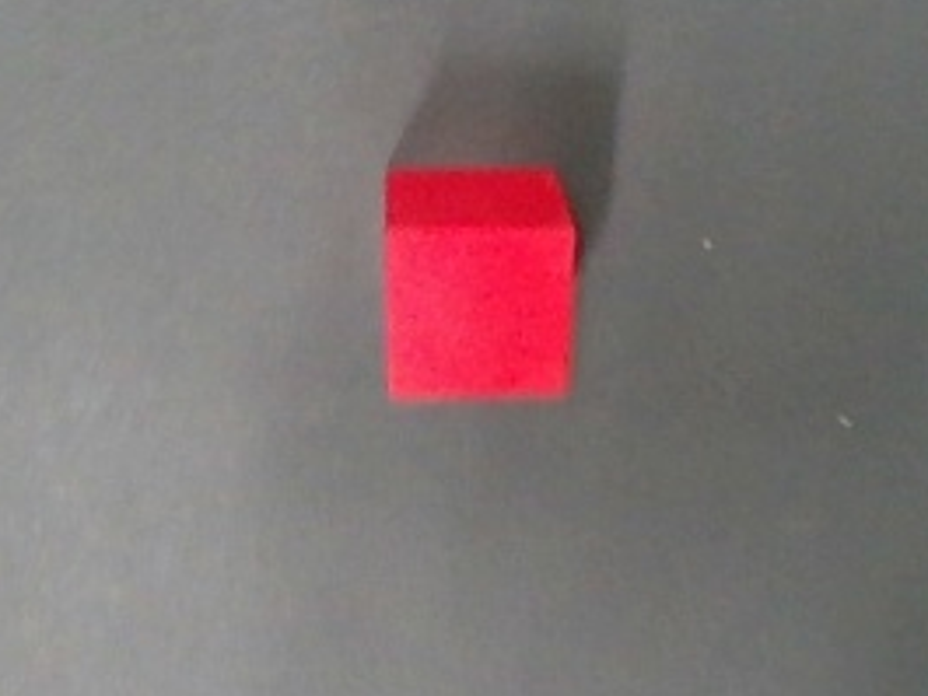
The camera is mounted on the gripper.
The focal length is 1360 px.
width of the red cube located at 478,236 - 3.4 cm
